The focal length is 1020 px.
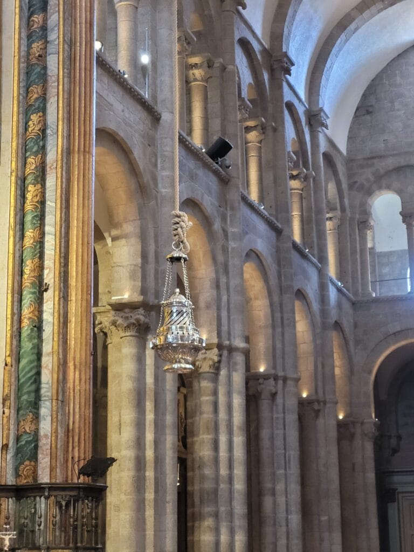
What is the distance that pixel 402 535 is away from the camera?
96.5ft

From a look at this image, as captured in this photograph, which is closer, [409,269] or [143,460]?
[143,460]

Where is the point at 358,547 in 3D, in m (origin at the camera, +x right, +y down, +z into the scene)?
(3.77, 6.77, 25.50)

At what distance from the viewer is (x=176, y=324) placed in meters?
10.0

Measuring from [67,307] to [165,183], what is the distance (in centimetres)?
585

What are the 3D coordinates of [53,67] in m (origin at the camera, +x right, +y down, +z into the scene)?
(-1.62, -2.20, 10.80)

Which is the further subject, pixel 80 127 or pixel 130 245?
pixel 130 245

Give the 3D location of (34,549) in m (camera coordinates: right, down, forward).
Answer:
(-1.55, 2.45, 9.20)

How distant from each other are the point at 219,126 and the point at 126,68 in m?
3.60

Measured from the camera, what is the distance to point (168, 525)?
47.5ft

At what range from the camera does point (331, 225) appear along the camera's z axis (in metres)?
27.7

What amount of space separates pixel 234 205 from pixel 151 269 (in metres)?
4.05

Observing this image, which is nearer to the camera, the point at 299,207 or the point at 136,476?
the point at 136,476

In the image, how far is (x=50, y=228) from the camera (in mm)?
10266

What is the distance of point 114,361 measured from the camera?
48.3ft

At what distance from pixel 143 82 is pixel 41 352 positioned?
7189mm

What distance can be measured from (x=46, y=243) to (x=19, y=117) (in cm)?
141

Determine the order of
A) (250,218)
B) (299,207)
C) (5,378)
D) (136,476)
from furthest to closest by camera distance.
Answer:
1. (299,207)
2. (250,218)
3. (136,476)
4. (5,378)

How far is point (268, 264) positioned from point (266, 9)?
5814 millimetres

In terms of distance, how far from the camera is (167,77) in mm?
16141

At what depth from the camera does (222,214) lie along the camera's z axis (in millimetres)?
18500

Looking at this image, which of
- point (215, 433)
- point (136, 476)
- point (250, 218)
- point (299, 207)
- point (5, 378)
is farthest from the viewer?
point (299, 207)

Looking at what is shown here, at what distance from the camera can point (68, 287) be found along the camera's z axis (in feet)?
33.5
